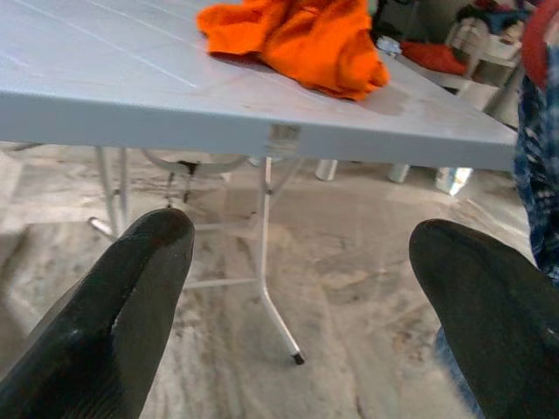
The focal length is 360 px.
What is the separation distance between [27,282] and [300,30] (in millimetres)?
964

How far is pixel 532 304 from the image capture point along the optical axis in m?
0.062

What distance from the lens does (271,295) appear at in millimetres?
1085

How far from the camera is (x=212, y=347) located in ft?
3.012

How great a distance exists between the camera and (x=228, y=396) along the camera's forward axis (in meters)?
0.836

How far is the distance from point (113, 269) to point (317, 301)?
1086 millimetres

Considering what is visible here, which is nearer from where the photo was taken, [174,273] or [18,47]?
[174,273]

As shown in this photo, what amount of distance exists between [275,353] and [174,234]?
3.070 feet

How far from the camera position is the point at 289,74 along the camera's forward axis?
460mm

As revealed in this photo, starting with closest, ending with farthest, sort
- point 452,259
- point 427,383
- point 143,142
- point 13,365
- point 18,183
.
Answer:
point 13,365, point 452,259, point 143,142, point 427,383, point 18,183

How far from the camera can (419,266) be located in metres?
0.099

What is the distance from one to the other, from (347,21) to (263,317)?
803 mm

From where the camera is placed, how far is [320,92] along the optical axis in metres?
0.451

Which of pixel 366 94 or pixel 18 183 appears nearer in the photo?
pixel 366 94

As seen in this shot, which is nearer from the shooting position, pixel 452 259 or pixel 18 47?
pixel 452 259

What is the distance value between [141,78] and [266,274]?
86.9cm

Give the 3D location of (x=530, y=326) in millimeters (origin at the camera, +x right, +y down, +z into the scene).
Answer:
(42, 20, 61)

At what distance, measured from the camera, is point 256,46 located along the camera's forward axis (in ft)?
1.473

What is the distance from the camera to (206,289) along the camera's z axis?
41.46 inches

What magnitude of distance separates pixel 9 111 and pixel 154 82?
12.4 cm

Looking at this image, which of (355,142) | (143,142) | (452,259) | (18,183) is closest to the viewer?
(452,259)

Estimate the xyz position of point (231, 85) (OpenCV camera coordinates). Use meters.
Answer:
(-0.059, -0.138, 0.397)

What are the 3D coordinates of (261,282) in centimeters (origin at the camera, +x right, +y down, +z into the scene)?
(-5.8, 19.5, 94.7)
